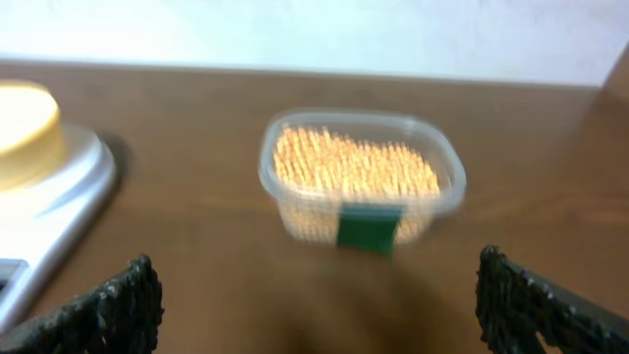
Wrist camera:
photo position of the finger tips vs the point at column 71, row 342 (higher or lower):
Higher.
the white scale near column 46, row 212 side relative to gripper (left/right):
Left.
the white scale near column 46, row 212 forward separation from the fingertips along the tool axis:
0.144 m.
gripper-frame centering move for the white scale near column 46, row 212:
0.213 m to the left, then 0.061 m down.
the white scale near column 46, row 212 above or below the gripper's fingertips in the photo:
Above.
